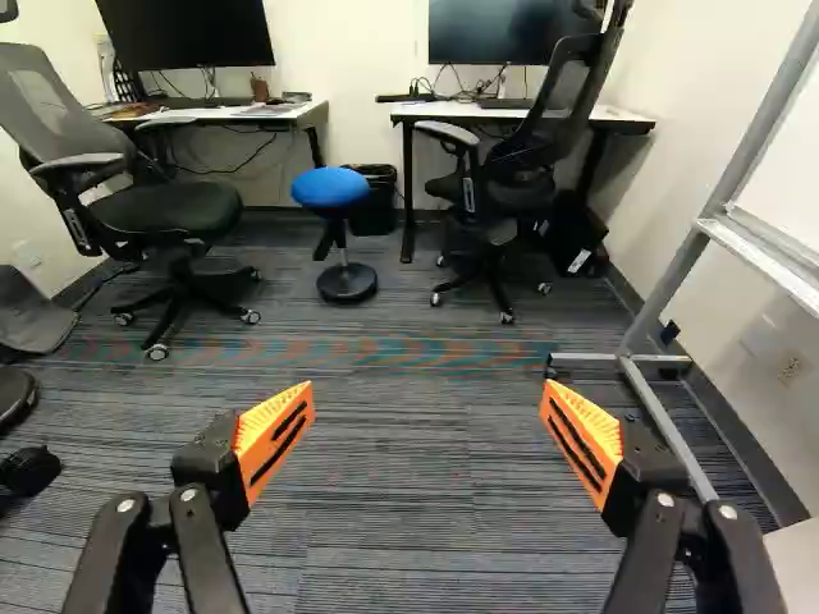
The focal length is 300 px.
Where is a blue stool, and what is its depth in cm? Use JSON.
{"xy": [328, 191], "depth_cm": 121.3}
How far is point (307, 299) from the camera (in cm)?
163.2
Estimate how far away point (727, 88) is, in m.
1.047
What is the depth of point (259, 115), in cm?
140.3
